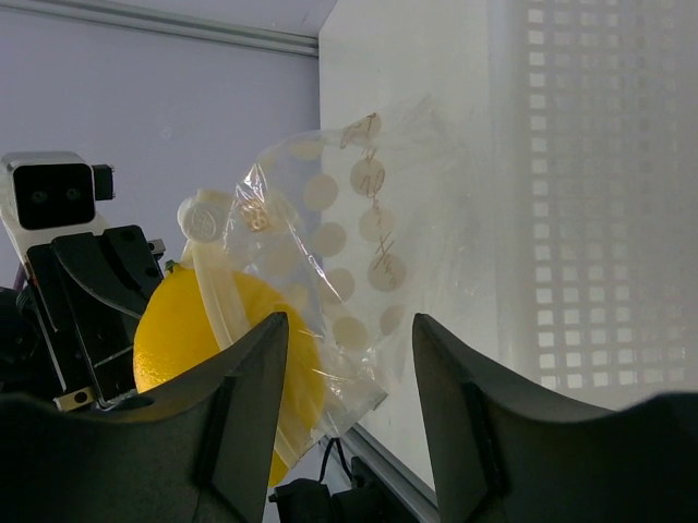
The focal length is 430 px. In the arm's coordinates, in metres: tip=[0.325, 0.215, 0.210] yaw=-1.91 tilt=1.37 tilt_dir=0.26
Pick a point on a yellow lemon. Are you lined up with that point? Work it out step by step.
Yellow lemon: at (176, 340)
Going straight down, the gripper lands at: (686, 311)
Gap right in the image ≈ -0.021 m
Gap up in the image ≈ -0.006 m
Image right, in the arm's axes = (cos(yaw), sin(yaw)) = (cos(-1.91), sin(-1.91)) = (-0.333, -0.943)
Image up, in the arm's axes = (-sin(yaw), cos(yaw)) = (0.943, -0.333)
Move = gap right × image right + gap up × image up = -0.021 × (-0.333, -0.943) + (-0.006) × (0.943, -0.333) = (0.001, 0.022) m
Goal = tip + move = (0.325, 0.215) + (0.001, 0.022) = (0.326, 0.237) m
Distance to move = √(0.001² + 0.022²) = 0.022 m
Lined up (within 0.02 m)? 0.022 ≥ 0.02, so no
